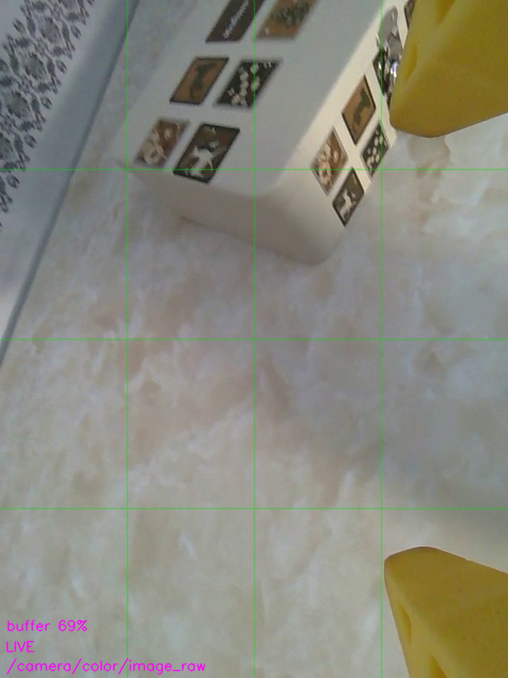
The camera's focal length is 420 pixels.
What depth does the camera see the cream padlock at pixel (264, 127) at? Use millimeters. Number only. 238
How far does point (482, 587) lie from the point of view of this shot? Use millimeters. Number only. 82
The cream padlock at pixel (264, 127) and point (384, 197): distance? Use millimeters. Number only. 97
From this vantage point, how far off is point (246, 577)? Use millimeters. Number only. 246
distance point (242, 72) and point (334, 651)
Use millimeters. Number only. 340
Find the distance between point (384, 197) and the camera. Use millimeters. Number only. 282
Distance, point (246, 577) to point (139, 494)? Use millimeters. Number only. 105
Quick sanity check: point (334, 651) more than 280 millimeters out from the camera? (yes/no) no
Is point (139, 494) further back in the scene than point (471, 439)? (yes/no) yes
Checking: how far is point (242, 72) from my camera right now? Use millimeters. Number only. 265
